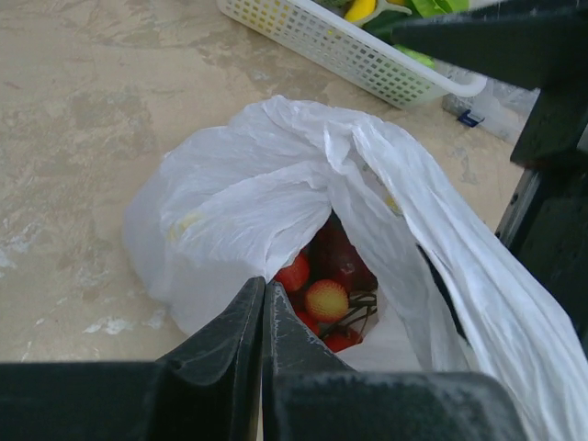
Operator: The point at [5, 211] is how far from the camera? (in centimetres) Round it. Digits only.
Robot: 34
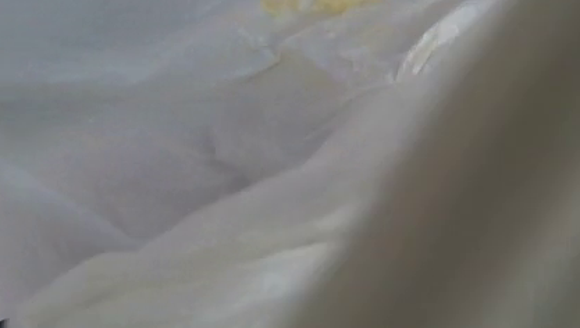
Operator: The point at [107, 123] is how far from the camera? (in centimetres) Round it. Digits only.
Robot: 23
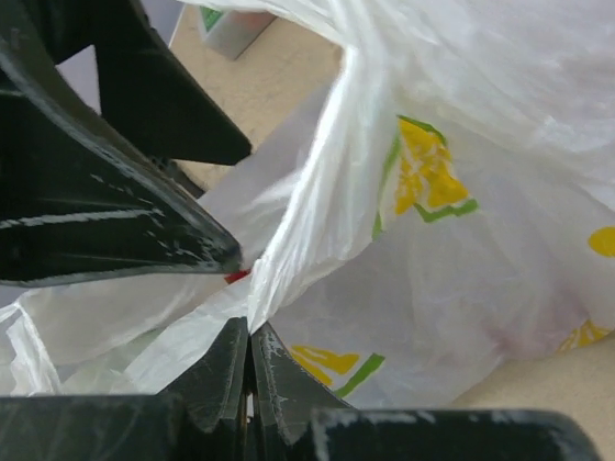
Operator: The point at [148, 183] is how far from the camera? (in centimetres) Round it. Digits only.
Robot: 14
